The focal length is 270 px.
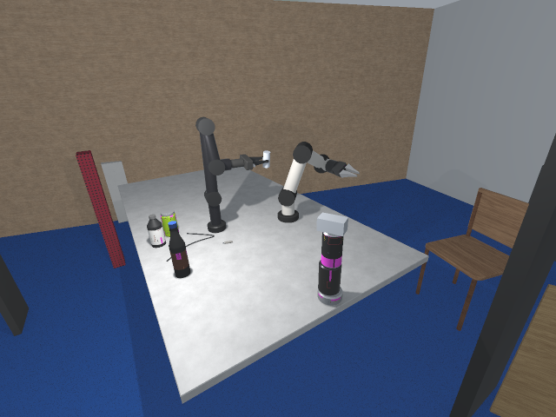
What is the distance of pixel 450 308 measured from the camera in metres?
2.046

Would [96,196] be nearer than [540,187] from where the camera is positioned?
No

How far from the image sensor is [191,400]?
150.0cm

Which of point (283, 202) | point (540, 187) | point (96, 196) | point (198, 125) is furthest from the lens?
point (96, 196)

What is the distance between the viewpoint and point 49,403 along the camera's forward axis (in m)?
1.511

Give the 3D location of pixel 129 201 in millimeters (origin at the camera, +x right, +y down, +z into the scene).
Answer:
(-1008, -50, 1851)

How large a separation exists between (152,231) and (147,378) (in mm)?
1004

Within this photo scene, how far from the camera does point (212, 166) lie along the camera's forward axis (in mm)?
1251

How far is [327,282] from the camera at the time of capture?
2.904 feet

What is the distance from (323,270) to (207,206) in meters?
1.061

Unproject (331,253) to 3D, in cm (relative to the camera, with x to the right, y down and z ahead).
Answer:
(16.5, 13.8, 83.9)

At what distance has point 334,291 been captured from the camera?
899 millimetres

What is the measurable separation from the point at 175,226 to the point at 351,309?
5.192 feet

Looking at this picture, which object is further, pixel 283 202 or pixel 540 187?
pixel 283 202

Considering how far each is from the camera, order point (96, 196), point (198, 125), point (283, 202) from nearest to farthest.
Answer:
point (198, 125), point (283, 202), point (96, 196)

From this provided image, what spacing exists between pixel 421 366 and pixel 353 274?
1072mm

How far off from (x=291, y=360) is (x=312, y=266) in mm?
922

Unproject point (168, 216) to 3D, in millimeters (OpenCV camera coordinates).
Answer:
(-539, 41, 1334)

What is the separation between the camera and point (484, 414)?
4.568 ft

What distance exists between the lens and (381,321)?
196.2 centimetres

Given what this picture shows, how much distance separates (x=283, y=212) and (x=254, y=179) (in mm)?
790

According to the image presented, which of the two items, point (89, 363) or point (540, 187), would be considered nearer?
point (540, 187)

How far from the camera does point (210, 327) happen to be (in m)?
0.847
